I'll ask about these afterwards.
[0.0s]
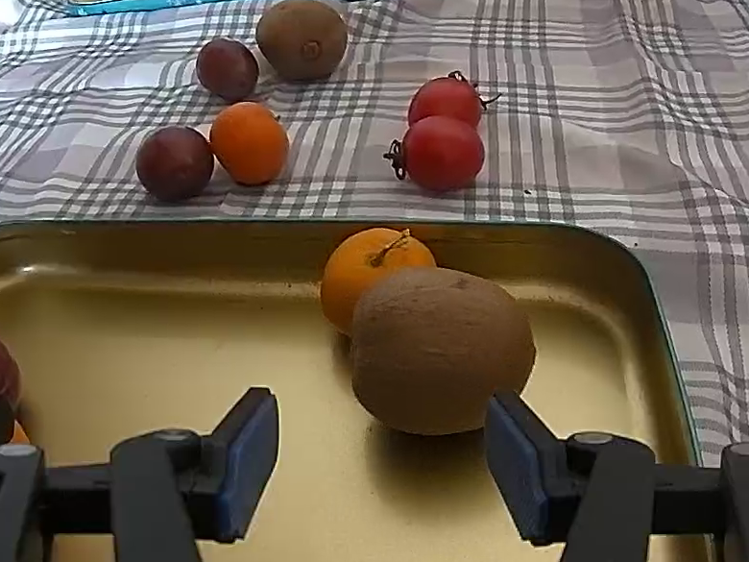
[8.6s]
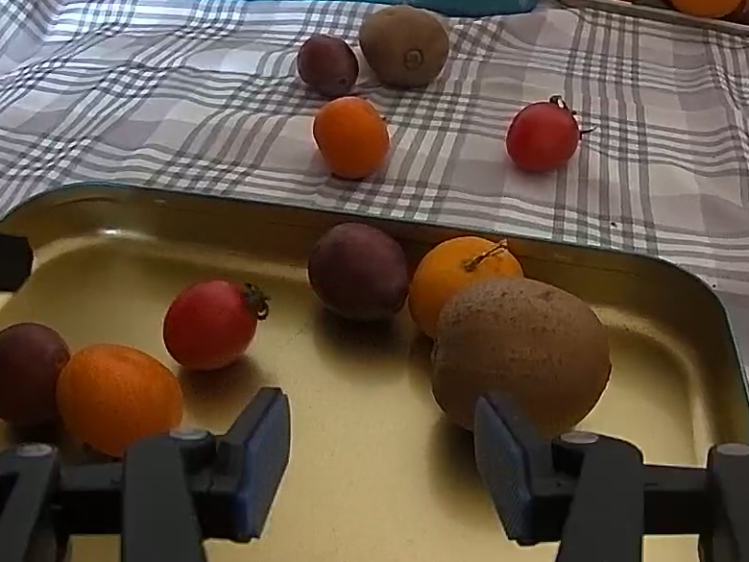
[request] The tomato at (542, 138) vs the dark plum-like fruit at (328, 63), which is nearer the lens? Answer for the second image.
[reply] tomato
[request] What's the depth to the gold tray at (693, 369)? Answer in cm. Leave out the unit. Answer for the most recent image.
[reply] 25.5
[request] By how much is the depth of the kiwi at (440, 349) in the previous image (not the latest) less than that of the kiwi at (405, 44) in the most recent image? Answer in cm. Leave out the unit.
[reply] 19.6
